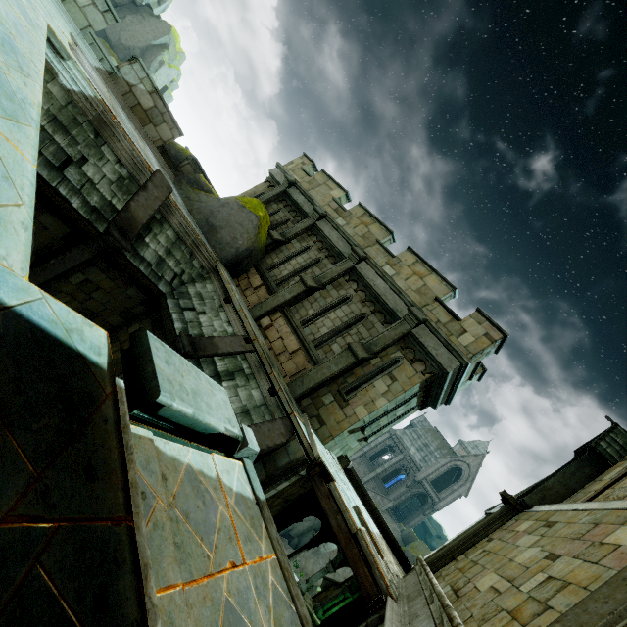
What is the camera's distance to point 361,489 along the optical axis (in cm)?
1083

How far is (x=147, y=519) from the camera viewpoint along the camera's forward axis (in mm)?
1916

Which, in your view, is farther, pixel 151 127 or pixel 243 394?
pixel 151 127

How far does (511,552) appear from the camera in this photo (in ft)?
20.1

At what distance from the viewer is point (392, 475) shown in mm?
50344

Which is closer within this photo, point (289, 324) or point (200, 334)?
point (200, 334)

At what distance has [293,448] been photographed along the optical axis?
24.7 feet

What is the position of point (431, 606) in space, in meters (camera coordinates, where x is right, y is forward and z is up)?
(1.71, 4.55, -4.26)

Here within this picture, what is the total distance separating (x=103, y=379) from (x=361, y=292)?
34.8ft

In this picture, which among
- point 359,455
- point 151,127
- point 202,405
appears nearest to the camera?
point 202,405

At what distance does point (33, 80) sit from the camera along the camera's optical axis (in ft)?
10.7

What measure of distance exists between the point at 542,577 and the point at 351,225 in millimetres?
11942

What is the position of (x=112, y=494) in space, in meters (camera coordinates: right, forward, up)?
(-0.83, 1.30, -0.75)

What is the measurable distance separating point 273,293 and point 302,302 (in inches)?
49.9

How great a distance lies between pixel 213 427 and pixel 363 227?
11386 millimetres

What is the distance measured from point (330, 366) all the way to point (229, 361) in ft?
10.2

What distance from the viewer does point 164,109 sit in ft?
34.8

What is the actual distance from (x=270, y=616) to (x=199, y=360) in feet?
21.5

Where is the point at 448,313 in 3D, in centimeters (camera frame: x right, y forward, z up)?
(445, 1036, -2)

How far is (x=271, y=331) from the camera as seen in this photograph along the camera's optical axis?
11414 millimetres

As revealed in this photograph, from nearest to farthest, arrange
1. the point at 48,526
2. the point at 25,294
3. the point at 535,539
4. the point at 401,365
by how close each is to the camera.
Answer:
the point at 48,526 < the point at 25,294 < the point at 535,539 < the point at 401,365

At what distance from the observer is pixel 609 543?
13.4 feet

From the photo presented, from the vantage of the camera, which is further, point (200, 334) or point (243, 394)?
point (200, 334)
